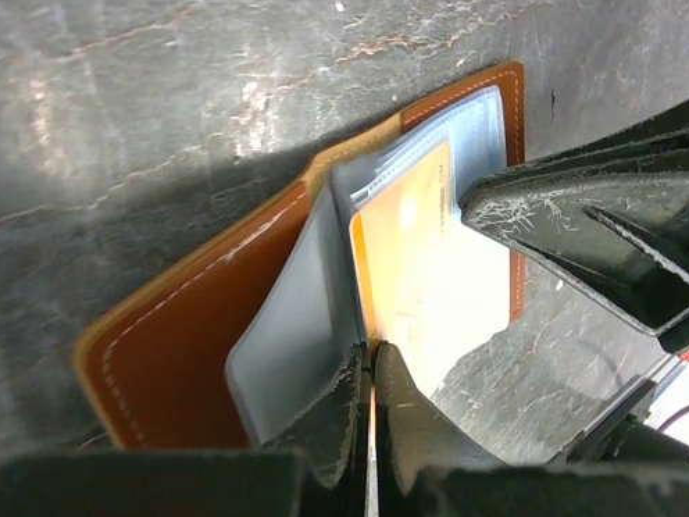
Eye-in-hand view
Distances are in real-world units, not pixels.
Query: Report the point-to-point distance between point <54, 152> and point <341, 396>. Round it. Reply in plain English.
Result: Point <54, 152> and point <341, 396> sit about 7 centimeters from each other.
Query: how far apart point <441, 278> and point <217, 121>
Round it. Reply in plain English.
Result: The 3D distance between point <441, 278> and point <217, 121> comes to 8 centimeters.
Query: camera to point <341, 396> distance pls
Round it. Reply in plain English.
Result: The scene depth at point <341, 396> is 10 centimeters.
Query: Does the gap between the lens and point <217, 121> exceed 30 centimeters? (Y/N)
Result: N
